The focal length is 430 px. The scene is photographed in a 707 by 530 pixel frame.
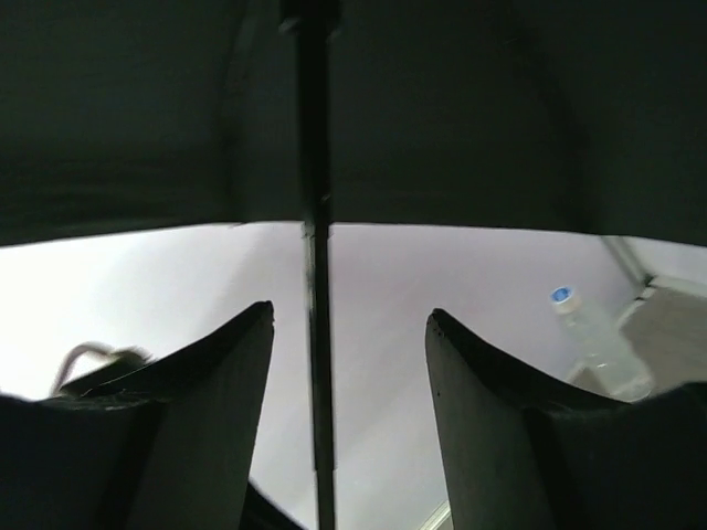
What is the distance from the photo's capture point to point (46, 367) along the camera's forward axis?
1.760ft

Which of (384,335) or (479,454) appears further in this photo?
(384,335)

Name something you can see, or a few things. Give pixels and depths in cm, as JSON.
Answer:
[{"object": "blue cap", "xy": [562, 295], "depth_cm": 55.8}]

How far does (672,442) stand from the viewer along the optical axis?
0.129 ft

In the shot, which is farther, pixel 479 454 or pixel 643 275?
pixel 643 275

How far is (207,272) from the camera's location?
56.6 centimetres

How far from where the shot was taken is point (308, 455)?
0.678 meters

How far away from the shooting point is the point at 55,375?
542 mm

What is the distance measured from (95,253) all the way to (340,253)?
31.2 cm

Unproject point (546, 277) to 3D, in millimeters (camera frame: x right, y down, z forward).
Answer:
(323, 22, 729)

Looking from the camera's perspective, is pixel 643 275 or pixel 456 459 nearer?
pixel 456 459

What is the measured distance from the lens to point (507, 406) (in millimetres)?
71

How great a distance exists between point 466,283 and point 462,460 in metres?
0.613

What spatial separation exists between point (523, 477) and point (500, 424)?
1.0 cm

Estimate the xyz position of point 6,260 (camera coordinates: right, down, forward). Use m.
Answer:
(-0.404, -0.005, 0.495)

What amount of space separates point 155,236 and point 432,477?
594mm

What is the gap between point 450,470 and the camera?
11.1 centimetres

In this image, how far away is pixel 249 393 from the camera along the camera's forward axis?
0.388 feet
